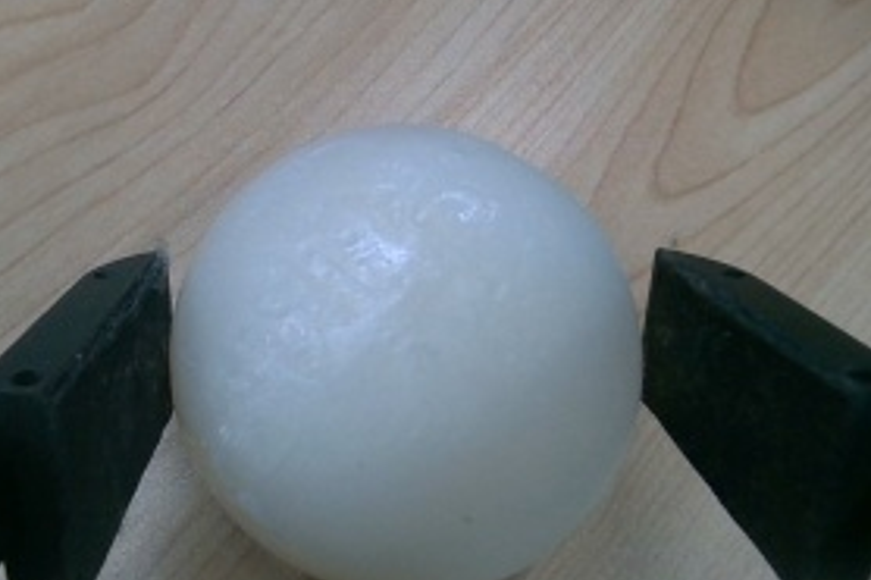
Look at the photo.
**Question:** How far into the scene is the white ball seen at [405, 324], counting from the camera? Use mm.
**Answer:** 71

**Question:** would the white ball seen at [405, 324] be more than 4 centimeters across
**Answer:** yep

